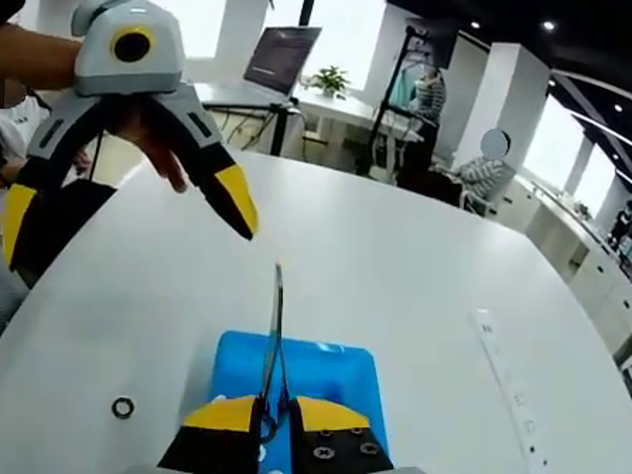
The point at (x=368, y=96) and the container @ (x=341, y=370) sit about 419.1 cm from each other.
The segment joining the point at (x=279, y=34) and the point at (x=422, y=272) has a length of 82.4 cm.
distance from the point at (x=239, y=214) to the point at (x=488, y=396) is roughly 34.3 cm
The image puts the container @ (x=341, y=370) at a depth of 23.4 cm.
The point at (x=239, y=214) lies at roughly 18.2 cm from the camera.
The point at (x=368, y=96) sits 380.8 cm from the camera.
